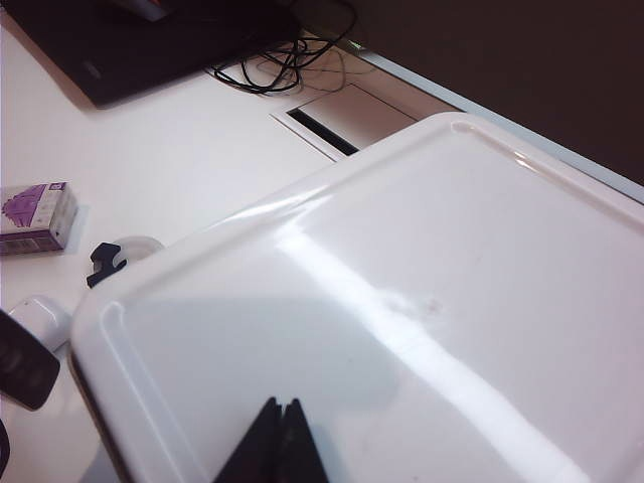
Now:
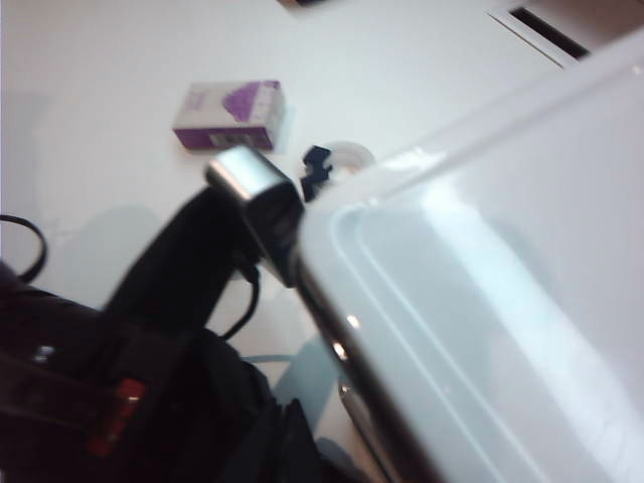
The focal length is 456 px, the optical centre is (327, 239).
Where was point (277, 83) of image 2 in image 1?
[64, 184]
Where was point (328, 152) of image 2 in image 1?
[118, 247]
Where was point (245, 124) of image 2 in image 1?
[27, 228]
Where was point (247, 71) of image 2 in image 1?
[38, 173]
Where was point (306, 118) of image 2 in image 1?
[100, 215]
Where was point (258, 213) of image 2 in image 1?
moved
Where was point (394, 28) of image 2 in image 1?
[189, 128]
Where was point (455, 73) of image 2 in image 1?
[242, 167]
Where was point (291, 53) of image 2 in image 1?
[86, 153]
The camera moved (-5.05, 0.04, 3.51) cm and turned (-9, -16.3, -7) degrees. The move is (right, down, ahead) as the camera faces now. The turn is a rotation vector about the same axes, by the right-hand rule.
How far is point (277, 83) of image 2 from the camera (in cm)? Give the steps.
Match in image 1: (64, 184)
Lens distortion: small
Without the rotation = (64, 184) rotated by (9, 16.3, 7) degrees = (222, 97)
Shift in x = 222 - 277 = -55 px
Pixels from centre = 222 - 327 = -105 px
Depth = (focal length * move right - pixels from centre * move ahead) / shift = (456 * (-5.05) - (-105) * 3.51) / (-55) = (-2302.8 - (-368.55)) / (-55) = -1934.25 / (-55) = 35.2 cm
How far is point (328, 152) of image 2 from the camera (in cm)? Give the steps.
Match in image 1: (118, 247)
Lens distortion: small
Without the rotation = (118, 247) rotated by (9, 16.3, 7) degrees = (263, 161)
Shift in x = 263 - 328 = -65 px
Pixels from centre = 263 - 327 = -64 px
Depth = (focal length * move right - pixels from centre * move ahead) / shift = (456 * (-5.05) - (-64) * 3.51) / (-65) = (-2302.8 - (-224.64)) / (-65) = -2078.16 / (-65) = 32.0 cm
